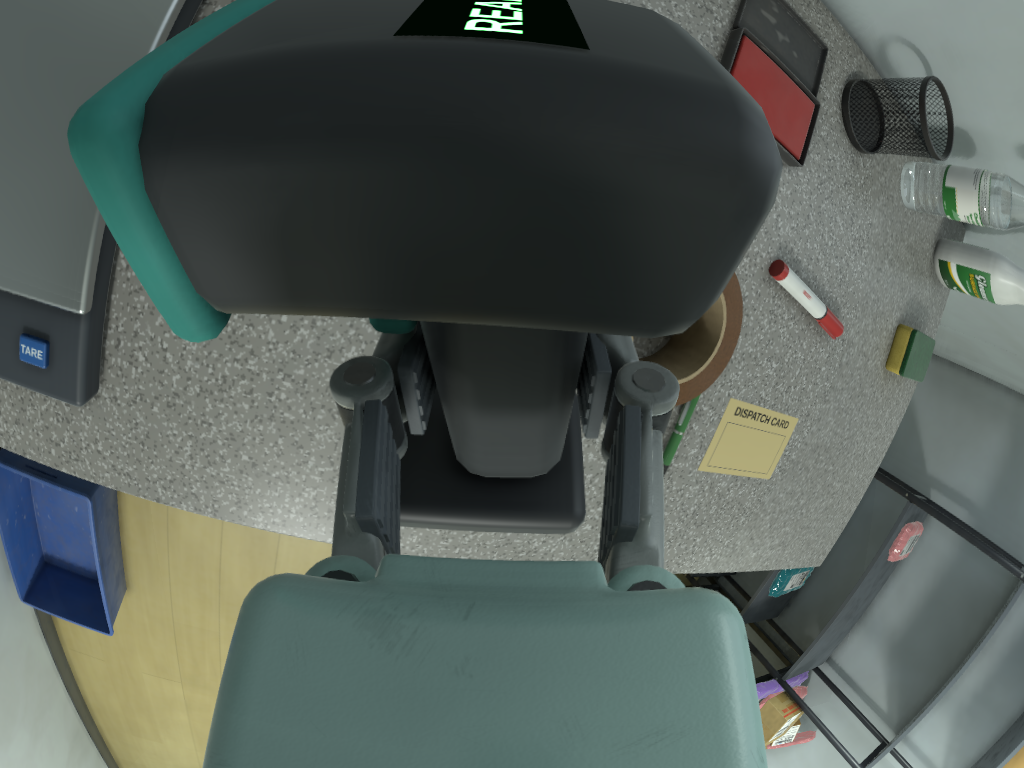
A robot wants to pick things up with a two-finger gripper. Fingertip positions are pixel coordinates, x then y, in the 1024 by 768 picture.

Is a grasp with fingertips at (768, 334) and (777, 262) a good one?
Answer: No

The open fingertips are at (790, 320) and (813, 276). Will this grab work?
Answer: Yes

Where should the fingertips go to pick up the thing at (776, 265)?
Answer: [[798, 318], [813, 285]]

